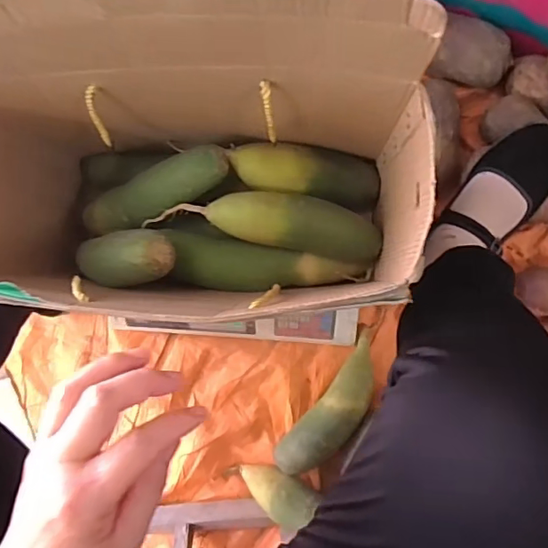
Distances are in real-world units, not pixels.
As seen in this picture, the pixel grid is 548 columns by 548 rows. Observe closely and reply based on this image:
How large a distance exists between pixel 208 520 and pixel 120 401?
50.6cm

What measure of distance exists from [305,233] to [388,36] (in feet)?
0.761

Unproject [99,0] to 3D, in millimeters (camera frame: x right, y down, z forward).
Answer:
(-96, -150, 276)

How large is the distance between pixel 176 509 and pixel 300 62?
605mm

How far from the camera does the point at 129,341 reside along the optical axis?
28.50 inches

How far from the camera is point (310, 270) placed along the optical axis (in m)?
0.542

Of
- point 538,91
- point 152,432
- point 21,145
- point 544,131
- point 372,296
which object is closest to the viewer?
point 152,432

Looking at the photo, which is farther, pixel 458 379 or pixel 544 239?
pixel 544 239

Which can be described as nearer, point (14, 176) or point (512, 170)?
point (14, 176)

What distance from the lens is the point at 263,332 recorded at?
0.699m

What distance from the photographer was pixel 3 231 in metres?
0.475

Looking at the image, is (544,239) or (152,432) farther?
(544,239)

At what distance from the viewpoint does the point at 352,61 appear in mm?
342

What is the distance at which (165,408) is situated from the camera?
723 millimetres

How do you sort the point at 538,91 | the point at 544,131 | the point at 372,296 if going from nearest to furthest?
the point at 372,296 < the point at 544,131 < the point at 538,91

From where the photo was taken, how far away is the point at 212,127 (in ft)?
1.640

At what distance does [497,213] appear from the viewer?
588 mm

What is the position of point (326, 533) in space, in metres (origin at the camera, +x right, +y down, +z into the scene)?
(0.036, 0.180, 0.365)

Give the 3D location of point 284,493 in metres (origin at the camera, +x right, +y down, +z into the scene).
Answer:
(0.013, 0.281, 0.673)

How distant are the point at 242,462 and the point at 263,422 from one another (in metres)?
0.064

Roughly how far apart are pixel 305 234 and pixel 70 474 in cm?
31.4

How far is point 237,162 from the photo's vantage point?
51.6cm

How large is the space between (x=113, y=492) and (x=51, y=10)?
0.263 metres
